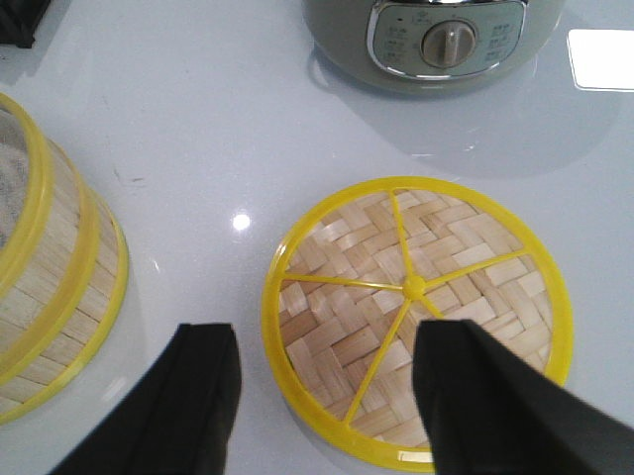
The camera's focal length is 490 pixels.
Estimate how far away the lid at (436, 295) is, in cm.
36.7
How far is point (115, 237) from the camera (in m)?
0.392
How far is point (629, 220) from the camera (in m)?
0.402
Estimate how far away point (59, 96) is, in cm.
50.2
